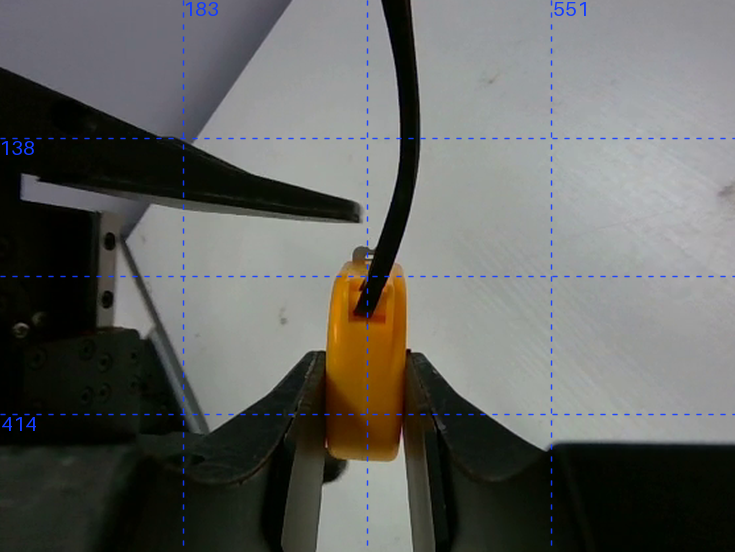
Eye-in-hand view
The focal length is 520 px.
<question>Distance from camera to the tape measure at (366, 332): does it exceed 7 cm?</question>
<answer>Yes.</answer>
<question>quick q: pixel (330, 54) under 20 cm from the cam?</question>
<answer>No.</answer>
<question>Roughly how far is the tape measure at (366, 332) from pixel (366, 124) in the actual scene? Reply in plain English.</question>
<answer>Around 38.5 cm.</answer>
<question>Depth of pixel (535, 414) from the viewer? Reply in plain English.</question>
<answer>Depth: 34.2 cm.</answer>
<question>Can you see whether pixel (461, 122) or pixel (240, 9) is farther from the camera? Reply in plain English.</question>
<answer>Pixel (240, 9) is further.</answer>
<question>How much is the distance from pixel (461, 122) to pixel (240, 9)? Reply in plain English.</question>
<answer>Close to 34.7 cm.</answer>
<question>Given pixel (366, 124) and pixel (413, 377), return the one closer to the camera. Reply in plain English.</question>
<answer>Going with pixel (413, 377).</answer>
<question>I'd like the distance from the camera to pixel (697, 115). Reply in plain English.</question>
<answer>Estimated at 32.6 cm.</answer>
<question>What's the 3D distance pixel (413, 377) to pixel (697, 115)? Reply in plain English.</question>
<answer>31.2 cm</answer>
